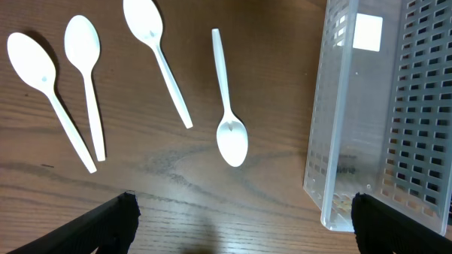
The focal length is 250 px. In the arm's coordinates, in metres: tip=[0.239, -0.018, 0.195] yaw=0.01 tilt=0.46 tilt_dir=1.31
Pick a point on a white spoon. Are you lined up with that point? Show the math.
White spoon: pixel (80, 40)
Spot straight below the gripper: (219, 146)
Offset right in the image ≈ -0.158 m
Offset up in the image ≈ 0.121 m
Image right, in the arm's axes = (cos(yaw), sin(yaw)) = (cos(0.01), sin(0.01)) = (1.000, 0.010)
Image up, in the arm's axes = (-sin(yaw), cos(yaw)) = (-0.010, 1.000)
Move = offset right * image right + offset up * image up = -0.158 * (1.000, 0.010) + 0.121 * (-0.010, 1.000) = (-0.159, 0.119) m
Goal = tip + move = (0.239, -0.018) + (-0.159, 0.119) = (0.080, 0.101) m
Length of the move = sqrt((-0.159)^2 + 0.119^2) = 0.199 m
Lined up (within 0.02 m)? 0.199 >= 0.02, so no
